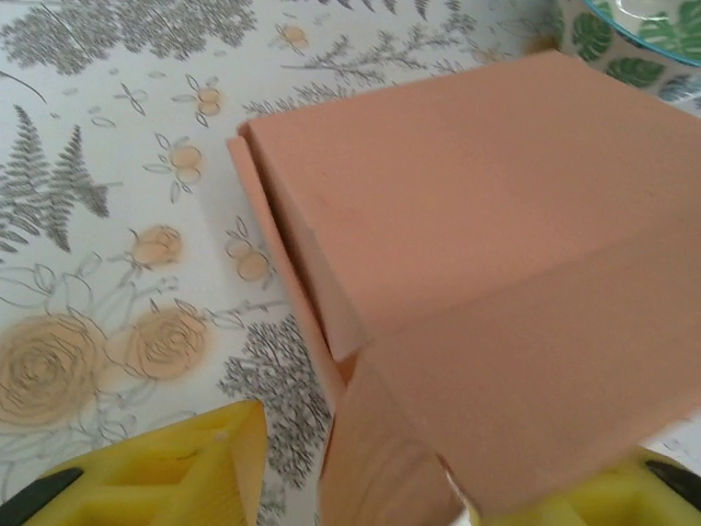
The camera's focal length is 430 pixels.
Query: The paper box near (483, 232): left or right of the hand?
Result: right
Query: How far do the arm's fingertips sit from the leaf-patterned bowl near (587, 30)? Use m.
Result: 0.204 meters
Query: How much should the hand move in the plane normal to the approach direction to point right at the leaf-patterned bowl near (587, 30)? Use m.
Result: 0.105 meters right / 0.084 meters up
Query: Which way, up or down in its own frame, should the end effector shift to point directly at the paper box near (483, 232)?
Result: up
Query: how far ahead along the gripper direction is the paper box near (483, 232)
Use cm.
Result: 3.3 centimeters
